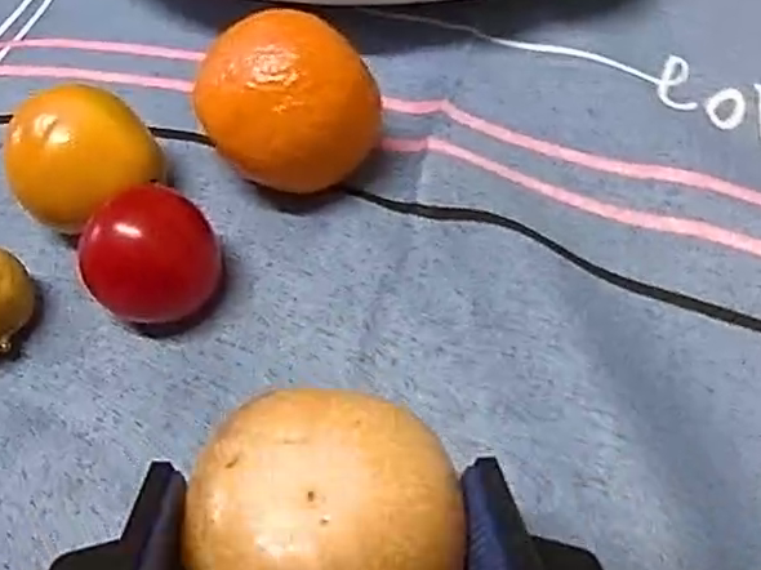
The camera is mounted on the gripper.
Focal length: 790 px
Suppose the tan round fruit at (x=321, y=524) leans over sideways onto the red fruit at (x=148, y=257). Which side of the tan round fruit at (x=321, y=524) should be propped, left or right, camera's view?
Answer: Left.
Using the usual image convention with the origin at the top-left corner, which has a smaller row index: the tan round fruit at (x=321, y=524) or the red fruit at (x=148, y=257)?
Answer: The red fruit.
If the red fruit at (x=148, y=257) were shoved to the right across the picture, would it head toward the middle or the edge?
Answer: The middle.
